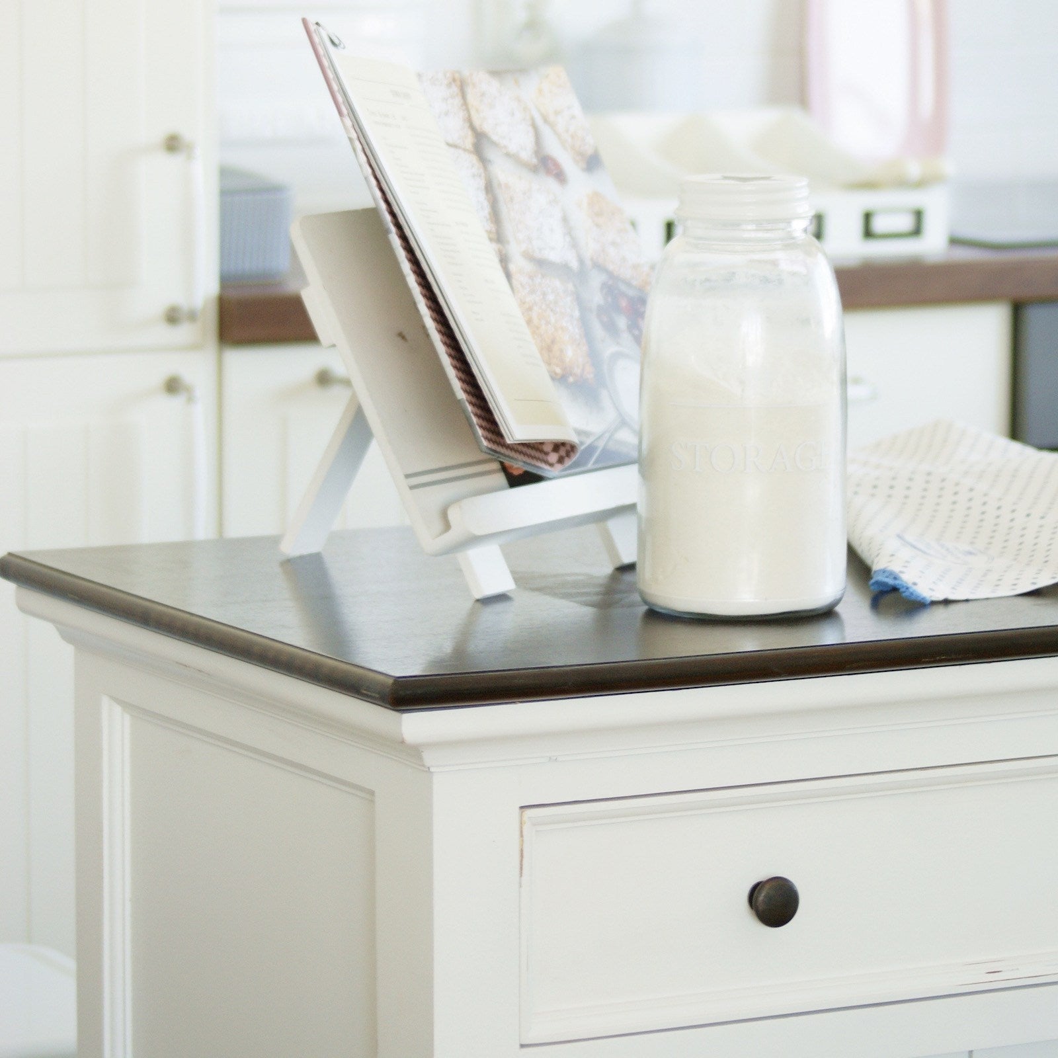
- Quick check: width of the glass storage jar at (742,410), in cm? Answer in a sentence.
- The glass storage jar at (742,410) measures 10 centimetres across.
- between the white wooden book stand at (426,422) and the cabinet door handle at (194,227) which is further from camera
Answer in a sentence.
- Between the white wooden book stand at (426,422) and the cabinet door handle at (194,227), the object deeper in the scene is the cabinet door handle.
- So how long's the glass storage jar at (742,410), in cm? Answer in a sentence.
- From one end to the other, the glass storage jar at (742,410) is roughly 22 centimetres.
- Guess how far the glass storage jar at (742,410) is from the lens. Use cm. Answer in a sentence.
- The distance from the camera to the glass storage jar at (742,410) is 122 centimetres.
- Is the cabinet door handle at (194,227)'s width under 3.5 centimetres?
- yes
